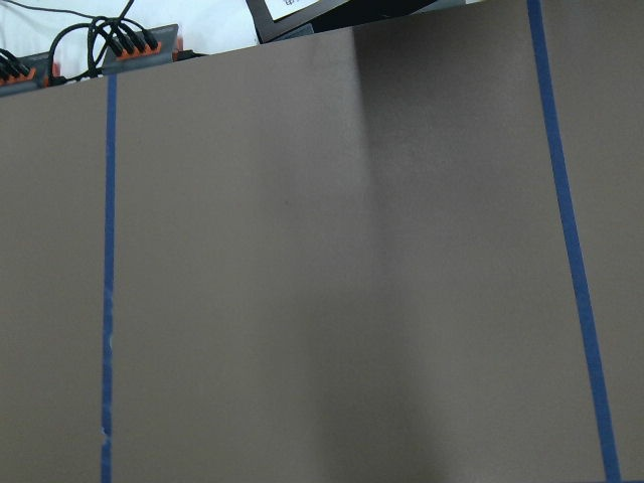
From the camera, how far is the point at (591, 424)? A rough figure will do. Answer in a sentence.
The scene depth at the point at (591, 424) is 33 centimeters.
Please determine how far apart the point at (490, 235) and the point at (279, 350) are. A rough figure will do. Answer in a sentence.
From the point at (490, 235) to the point at (279, 350) it is 20 centimeters.
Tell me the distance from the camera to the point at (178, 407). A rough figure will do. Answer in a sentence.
The estimated depth of the point at (178, 407) from the camera is 39 centimeters.
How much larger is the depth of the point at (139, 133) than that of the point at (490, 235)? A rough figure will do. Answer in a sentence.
The offset in depth of the point at (139, 133) relative to the point at (490, 235) is 8 centimeters.
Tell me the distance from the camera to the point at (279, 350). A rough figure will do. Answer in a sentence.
The distance from the camera to the point at (279, 350) comes out to 39 centimeters.
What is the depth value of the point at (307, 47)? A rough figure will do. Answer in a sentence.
The point at (307, 47) lies at roughly 43 centimeters from the camera.
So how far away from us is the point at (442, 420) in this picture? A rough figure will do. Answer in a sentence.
From where the picture was taken, the point at (442, 420) is about 35 centimeters away.
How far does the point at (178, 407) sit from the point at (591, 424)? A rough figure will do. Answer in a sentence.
The estimated distance from the point at (178, 407) to the point at (591, 424) is 32 centimeters.
